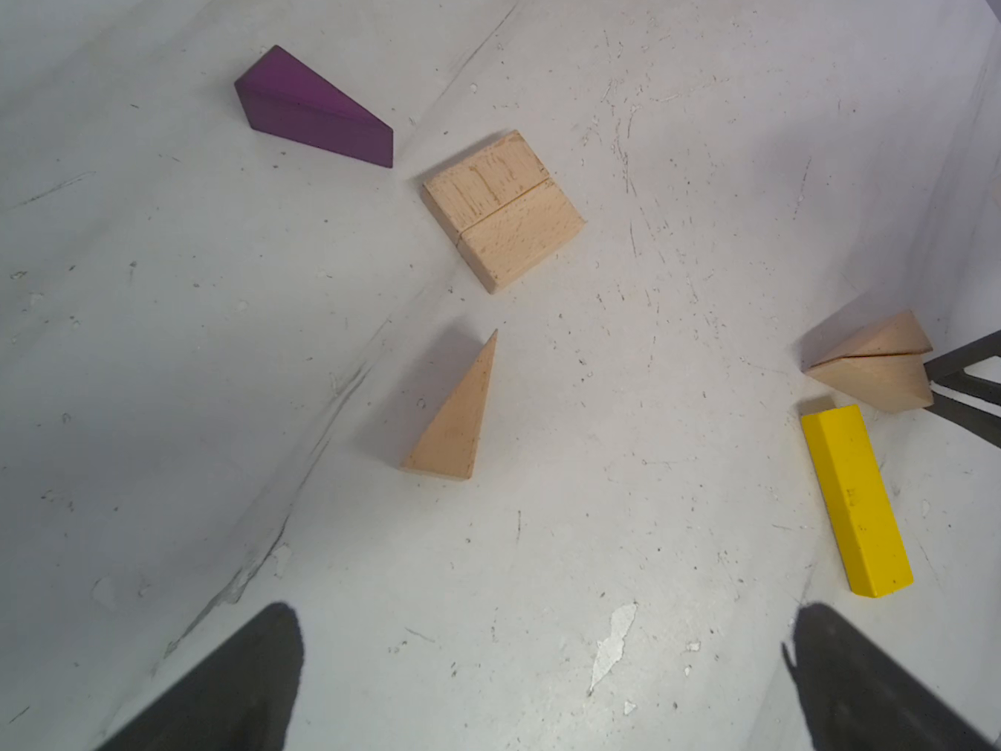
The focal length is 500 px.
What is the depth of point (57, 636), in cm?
16.4
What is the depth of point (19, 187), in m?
0.191
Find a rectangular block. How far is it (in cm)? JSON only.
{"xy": [849, 474], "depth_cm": 26.4}
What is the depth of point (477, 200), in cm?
23.7
